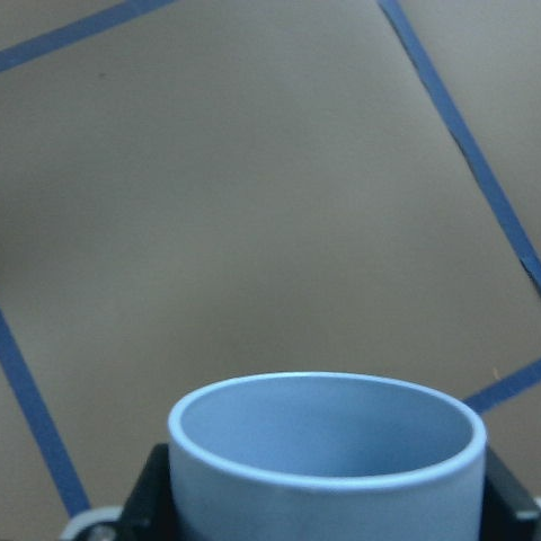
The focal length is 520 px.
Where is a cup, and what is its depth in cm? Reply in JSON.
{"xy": [289, 455], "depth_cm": 14.3}
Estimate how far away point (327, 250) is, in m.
0.248
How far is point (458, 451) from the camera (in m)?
0.128
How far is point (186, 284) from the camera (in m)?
0.239
